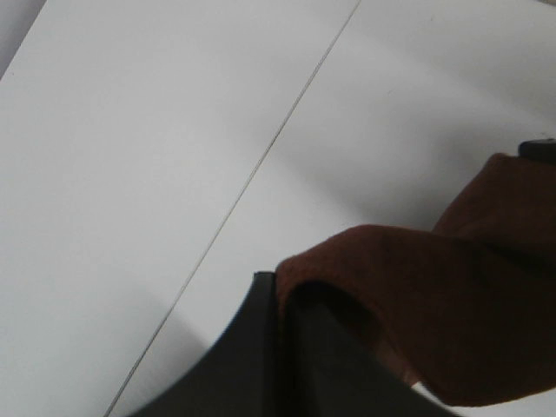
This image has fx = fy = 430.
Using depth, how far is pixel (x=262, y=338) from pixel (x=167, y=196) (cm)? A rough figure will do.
about 48 cm
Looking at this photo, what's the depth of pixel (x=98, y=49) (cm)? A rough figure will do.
about 67 cm
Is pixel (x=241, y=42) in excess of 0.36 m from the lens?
yes
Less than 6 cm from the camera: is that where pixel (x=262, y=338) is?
no
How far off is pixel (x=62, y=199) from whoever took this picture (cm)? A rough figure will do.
about 63 cm
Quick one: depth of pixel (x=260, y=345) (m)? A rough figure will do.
about 0.08 m
